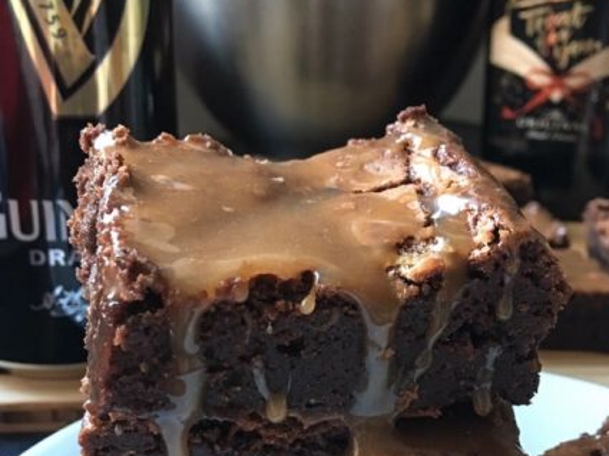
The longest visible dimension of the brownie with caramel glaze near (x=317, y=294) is 6.0 cm.
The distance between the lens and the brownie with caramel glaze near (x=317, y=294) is 19.6 cm.
